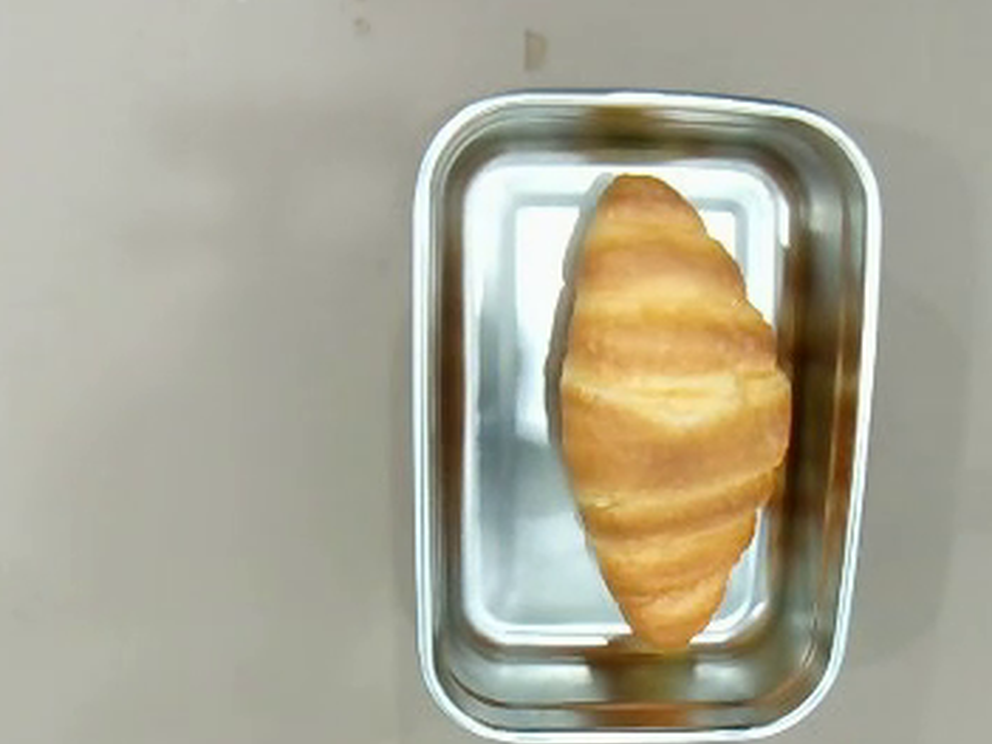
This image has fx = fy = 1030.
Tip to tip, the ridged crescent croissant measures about 5.5 in.
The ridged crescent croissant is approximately 2.7 in in width.
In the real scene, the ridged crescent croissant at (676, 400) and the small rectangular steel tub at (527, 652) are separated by 4.4 in, point to point.
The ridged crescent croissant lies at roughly 11.0 in from the camera.
